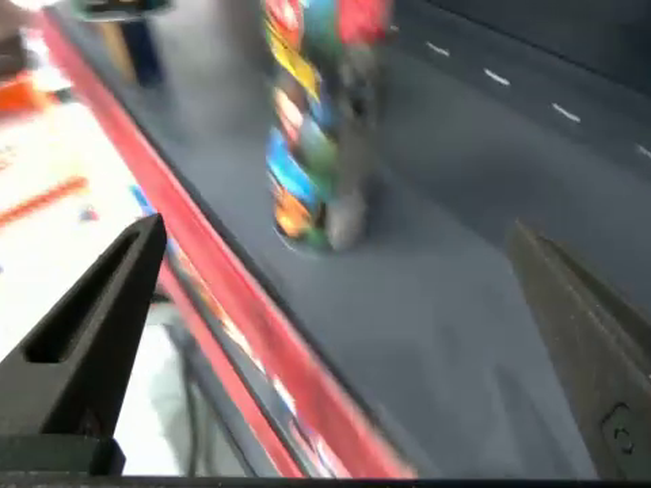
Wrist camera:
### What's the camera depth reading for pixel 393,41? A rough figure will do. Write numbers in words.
Fifty-one centimetres

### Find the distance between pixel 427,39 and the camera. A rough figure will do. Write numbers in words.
Forty-seven centimetres

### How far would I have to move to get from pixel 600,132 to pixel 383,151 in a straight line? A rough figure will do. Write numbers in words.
Eighteen centimetres

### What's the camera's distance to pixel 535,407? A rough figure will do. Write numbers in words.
Twenty-four centimetres

